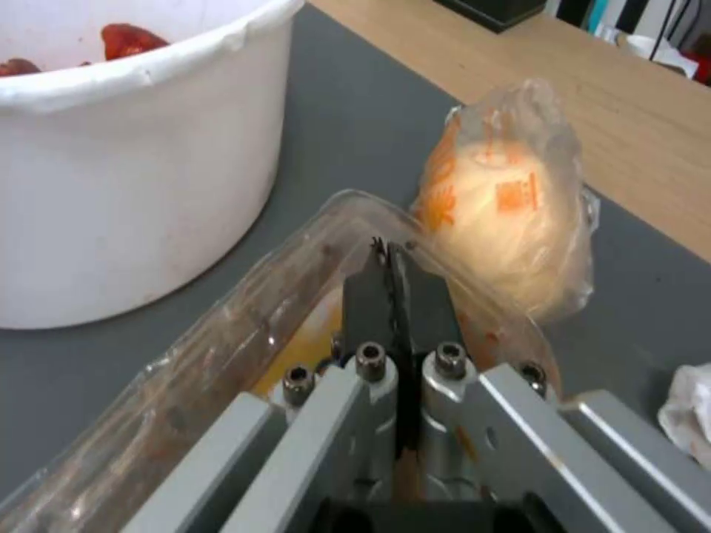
| point 652,276 depth | 20.7cm |
| depth of the crumpled tissue located at 689,414 | 14.6cm |
| the small knotted bag located at 510,215 to point 193,171 dist | 12.9cm |
| camera range to the small knotted bag located at 510,215 | 15.0cm |
